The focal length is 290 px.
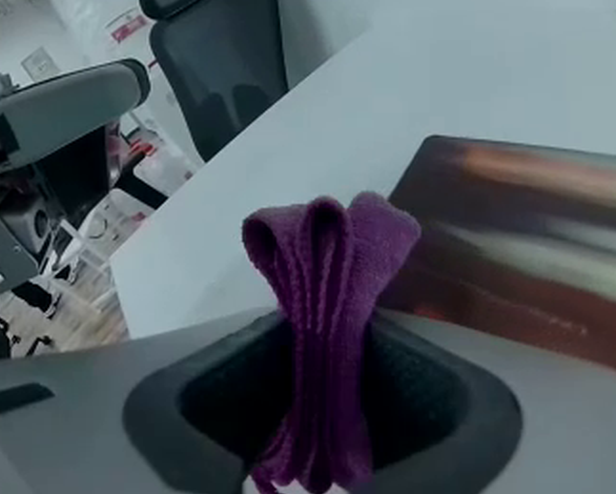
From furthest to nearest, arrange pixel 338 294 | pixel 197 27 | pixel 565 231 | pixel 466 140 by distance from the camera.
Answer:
1. pixel 197 27
2. pixel 466 140
3. pixel 565 231
4. pixel 338 294

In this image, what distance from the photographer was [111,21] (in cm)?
88.8

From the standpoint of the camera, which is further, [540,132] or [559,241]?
[540,132]

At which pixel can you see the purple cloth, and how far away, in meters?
(328,304), 0.103 meters

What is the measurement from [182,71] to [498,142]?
89.7 centimetres

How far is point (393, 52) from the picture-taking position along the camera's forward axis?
1.112 feet

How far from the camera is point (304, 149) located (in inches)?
11.37

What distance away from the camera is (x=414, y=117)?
0.237m

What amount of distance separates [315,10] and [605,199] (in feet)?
2.097

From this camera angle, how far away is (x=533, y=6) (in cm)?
24.1

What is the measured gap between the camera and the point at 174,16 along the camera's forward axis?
614 millimetres

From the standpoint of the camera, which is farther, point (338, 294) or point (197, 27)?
point (197, 27)

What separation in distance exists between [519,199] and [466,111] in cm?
11.3

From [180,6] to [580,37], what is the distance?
0.891 m

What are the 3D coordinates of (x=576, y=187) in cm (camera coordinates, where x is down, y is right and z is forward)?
(-2.4, 15.7, 12.7)

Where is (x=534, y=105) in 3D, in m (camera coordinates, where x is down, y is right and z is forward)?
(-0.106, 0.188, 0.175)

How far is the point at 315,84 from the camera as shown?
1.260ft

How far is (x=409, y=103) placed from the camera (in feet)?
0.830
